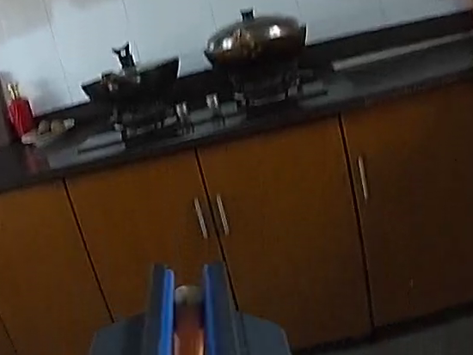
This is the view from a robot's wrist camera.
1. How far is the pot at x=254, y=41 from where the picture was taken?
1.45 m
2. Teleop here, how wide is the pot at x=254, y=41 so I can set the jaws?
0.16 m
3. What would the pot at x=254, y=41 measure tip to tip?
0.26 m
